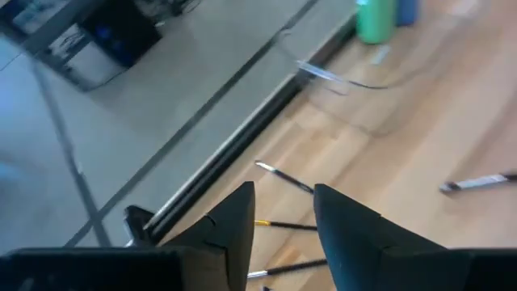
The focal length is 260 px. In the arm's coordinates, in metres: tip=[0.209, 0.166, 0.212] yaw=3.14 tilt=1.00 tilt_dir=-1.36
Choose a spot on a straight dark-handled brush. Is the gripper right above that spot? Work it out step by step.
Straight dark-handled brush: at (485, 181)
Spot straight below the gripper: (336, 275)
Gap right in the image ≈ 0.162 m
Gap up in the image ≈ 0.074 m
Image right, in the arm's axes = (cos(yaw), sin(yaw)) = (cos(3.14), sin(3.14)) = (-1.000, 0.002)
Image up, in the arm's axes = (-sin(yaw), cos(yaw)) = (-0.002, -1.000)
Move = gap right * image right + gap up * image up = 0.162 * (-1.000, 0.002) + 0.074 * (-0.002, -1.000) = (-0.162, -0.074) m
Target = tip + move = (0.209, 0.166) + (-0.162, -0.074) = (0.047, 0.092) m
Length of the move = sqrt((-0.162)^2 + (-0.074)^2) = 0.178 m
Lined up (within 0.02 m)? 0.178 >= 0.02, so no
